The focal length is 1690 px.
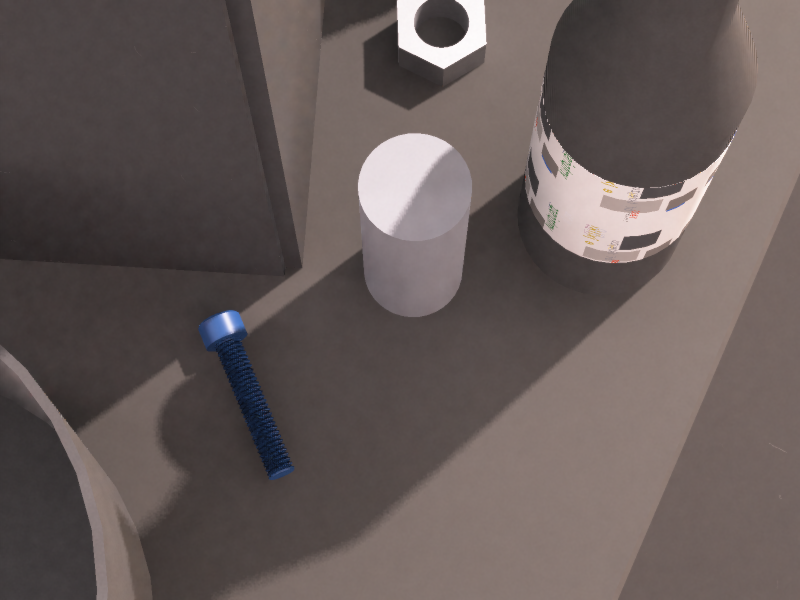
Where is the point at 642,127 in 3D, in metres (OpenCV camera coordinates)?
(0.067, -0.048, 0.467)

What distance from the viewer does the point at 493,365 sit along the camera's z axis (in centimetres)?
60.4

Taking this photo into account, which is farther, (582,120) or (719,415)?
(719,415)

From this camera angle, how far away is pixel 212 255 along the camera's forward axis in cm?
59.3

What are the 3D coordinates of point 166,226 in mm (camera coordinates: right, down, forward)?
(-78, -25, 565)

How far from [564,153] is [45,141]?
6.02 inches

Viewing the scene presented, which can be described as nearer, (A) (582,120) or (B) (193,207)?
(A) (582,120)

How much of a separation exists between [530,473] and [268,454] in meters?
0.092

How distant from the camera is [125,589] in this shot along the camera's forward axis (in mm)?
508

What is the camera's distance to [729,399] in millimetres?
1446

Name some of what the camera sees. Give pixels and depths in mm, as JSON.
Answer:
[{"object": "nut", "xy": [436, 58], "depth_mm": 618}]

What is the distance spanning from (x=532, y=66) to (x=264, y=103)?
7.66 inches

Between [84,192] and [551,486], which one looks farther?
[551,486]

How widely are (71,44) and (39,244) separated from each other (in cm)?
18.0

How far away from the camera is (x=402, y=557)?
58.5 cm

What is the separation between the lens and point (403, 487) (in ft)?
1.941

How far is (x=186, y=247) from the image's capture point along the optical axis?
586 mm

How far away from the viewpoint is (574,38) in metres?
0.471
